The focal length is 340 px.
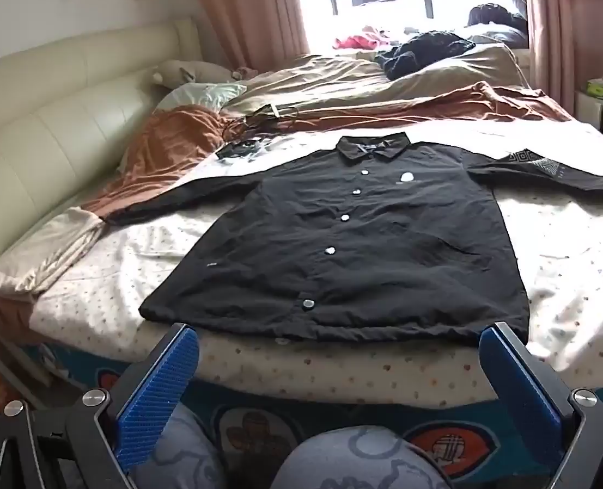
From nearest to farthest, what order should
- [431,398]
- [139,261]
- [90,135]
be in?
[431,398] → [139,261] → [90,135]

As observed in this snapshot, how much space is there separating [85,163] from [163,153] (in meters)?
0.333

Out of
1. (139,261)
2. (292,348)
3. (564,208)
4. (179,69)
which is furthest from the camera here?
(179,69)

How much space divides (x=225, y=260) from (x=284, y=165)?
436 mm

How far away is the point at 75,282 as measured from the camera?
530 mm

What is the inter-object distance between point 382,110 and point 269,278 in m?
0.850

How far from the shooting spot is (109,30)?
1.197 m

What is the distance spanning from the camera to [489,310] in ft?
0.959

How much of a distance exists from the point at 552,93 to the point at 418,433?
5.678 feet

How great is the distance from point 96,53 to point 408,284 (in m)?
1.530

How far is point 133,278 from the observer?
50.4 centimetres

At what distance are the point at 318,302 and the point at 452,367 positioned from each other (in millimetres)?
158

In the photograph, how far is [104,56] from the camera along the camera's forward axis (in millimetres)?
1137

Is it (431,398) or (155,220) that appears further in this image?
(155,220)

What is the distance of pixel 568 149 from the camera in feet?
2.005

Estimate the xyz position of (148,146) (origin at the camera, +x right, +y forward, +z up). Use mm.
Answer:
(-577, 1131, 356)

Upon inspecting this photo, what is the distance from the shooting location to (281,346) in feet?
1.118

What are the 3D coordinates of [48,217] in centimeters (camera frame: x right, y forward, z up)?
(-89.2, 93.0, 8.2)

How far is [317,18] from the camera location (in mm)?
1724

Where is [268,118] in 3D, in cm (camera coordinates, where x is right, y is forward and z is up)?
(-12.6, 116.8, 45.5)

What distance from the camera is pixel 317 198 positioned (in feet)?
2.008

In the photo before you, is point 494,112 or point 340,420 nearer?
point 340,420

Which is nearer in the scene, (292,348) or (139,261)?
(292,348)
